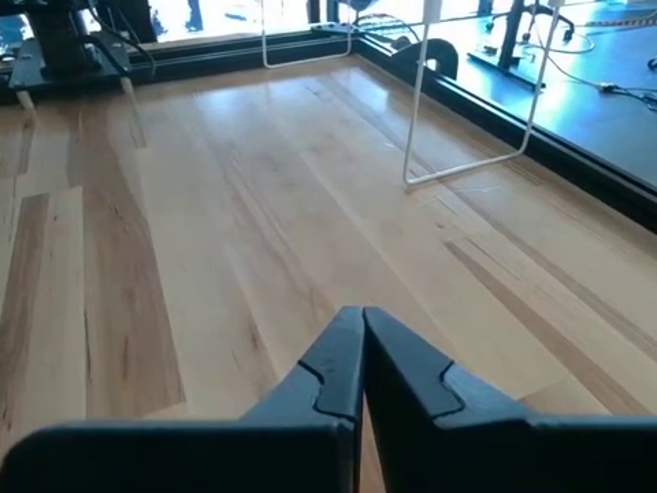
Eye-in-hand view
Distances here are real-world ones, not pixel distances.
The distance separating the point at (x=545, y=93) and the point at (x=36, y=399) is roughly 313.1 cm.
The z-distance from the camera to the point at (x=36, y=399) is 21.0 cm.
Relative to the camera, the point at (x=181, y=382) sits at a depth of 21.7 cm.
The camera is separated from the point at (x=545, y=93) by 277.0 cm.
The camera's distance to the point at (x=460, y=128) is greater than its distance to the point at (x=382, y=449) by 35.8 cm.
The point at (x=129, y=69) lies at roughly 51.5 cm from the camera.
The depth at the point at (x=59, y=23) is 47.8 cm.
